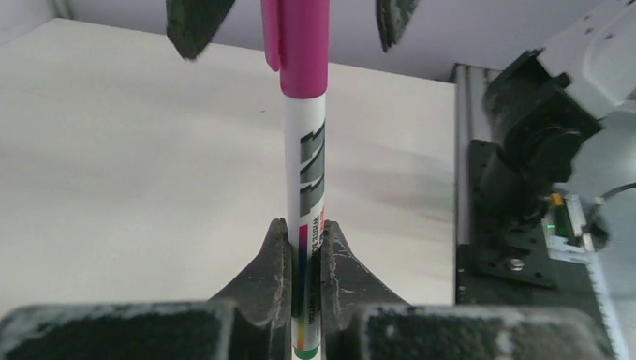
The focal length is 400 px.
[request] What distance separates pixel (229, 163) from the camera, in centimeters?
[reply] 45.3 cm.
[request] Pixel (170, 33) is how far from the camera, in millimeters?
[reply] 146 mm.
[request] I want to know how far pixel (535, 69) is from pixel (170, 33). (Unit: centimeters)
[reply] 30.3 cm.
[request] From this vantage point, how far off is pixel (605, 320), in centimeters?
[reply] 33.1 cm.
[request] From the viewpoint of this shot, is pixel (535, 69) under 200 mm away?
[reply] No.
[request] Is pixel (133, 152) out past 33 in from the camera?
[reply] No.
